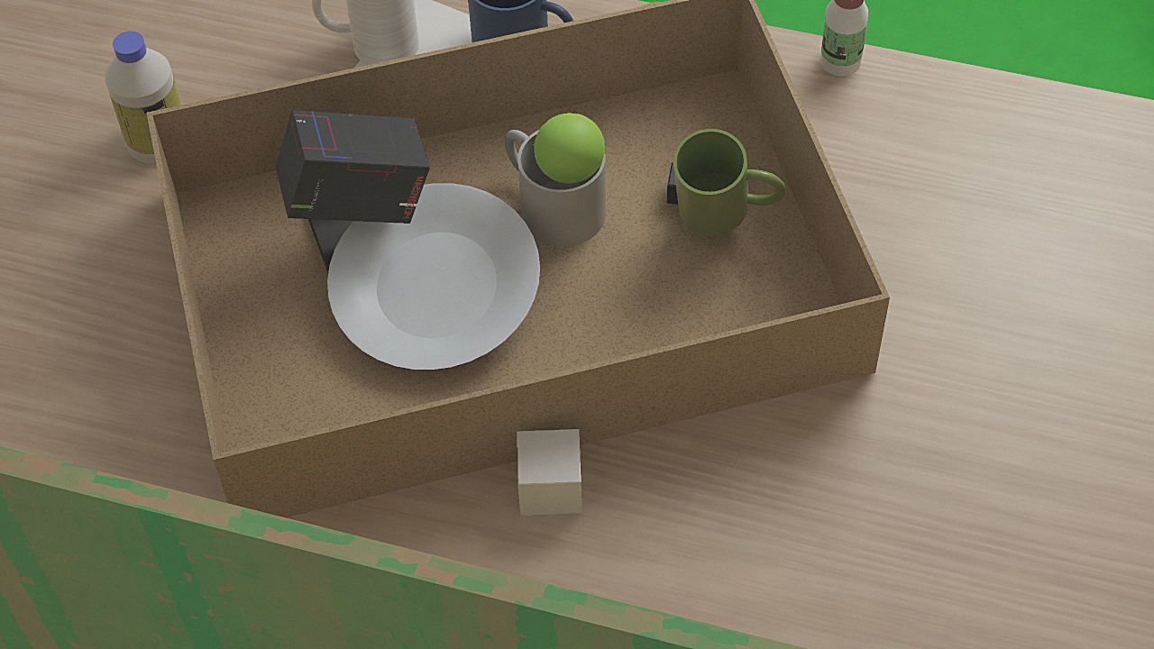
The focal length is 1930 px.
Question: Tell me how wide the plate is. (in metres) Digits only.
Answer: 0.20

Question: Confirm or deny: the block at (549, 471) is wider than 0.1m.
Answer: No

